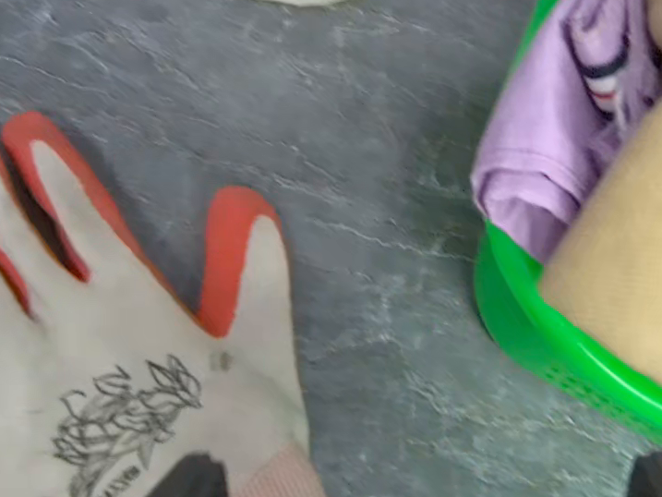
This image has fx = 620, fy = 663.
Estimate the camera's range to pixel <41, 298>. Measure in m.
about 0.224 metres

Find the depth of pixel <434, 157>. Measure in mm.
about 299 millimetres

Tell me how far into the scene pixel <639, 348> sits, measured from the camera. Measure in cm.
about 15.4 centimetres

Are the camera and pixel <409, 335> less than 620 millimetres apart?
yes

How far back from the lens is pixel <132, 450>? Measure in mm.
about 217 millimetres

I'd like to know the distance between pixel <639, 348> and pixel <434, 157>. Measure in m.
about 0.162 metres

